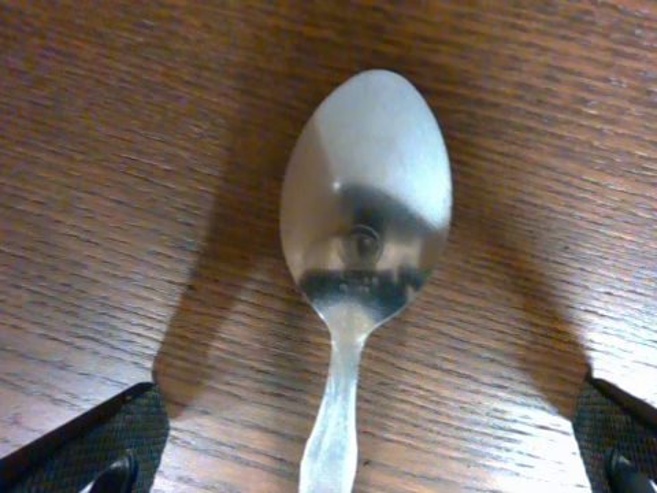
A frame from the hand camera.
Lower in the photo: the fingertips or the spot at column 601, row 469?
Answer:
The spot at column 601, row 469 is lower in the photo.
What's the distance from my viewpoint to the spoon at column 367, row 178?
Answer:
0.072 meters.
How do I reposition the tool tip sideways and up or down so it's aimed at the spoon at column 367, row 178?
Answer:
I'd say 0.000 meters left and 0.050 meters up.
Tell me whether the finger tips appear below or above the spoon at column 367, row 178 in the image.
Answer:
In the image, the finger tips are below the spoon at column 367, row 178.
